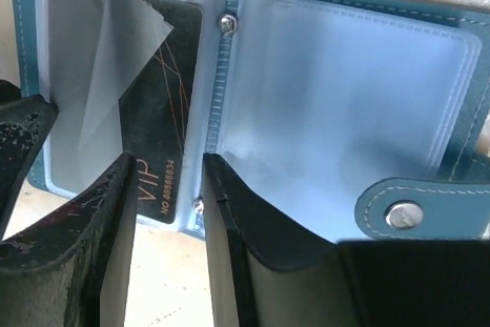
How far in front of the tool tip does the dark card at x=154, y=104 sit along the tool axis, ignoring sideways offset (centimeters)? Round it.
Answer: 2
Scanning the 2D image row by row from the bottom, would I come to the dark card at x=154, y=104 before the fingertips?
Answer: no
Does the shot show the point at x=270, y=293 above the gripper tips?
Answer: no
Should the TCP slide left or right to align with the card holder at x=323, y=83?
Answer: right
